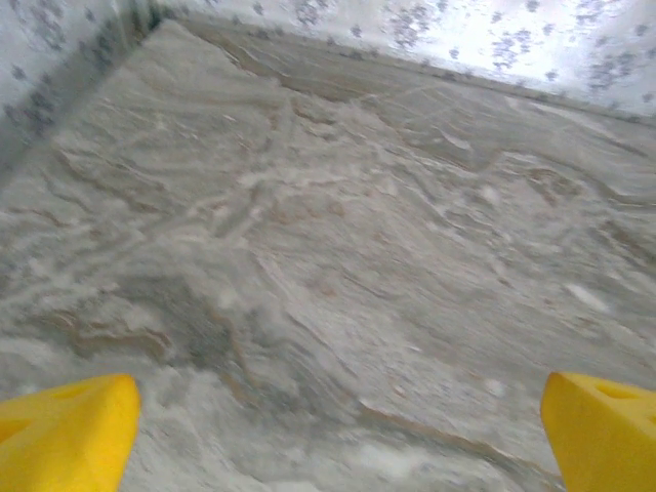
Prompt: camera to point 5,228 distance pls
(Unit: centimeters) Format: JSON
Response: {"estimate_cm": 26.7}

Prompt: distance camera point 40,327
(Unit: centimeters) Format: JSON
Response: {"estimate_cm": 23.2}

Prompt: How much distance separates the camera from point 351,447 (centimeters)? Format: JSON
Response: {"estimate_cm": 21.8}

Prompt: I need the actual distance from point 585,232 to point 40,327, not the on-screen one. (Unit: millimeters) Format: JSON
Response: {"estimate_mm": 405}

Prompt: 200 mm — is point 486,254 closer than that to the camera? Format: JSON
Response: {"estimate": false}

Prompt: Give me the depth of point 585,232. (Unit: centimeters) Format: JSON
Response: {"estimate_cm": 34.0}

